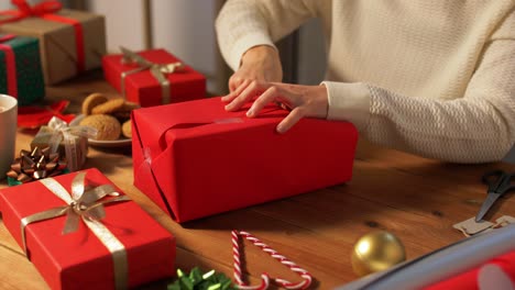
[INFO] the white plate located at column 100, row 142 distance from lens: 1.7 meters
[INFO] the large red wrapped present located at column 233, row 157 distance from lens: 1.5 meters
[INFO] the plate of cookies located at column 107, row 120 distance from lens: 1.7 meters
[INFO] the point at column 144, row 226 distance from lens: 1.3 meters
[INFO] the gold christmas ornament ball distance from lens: 1.3 meters
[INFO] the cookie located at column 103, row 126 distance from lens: 1.7 meters
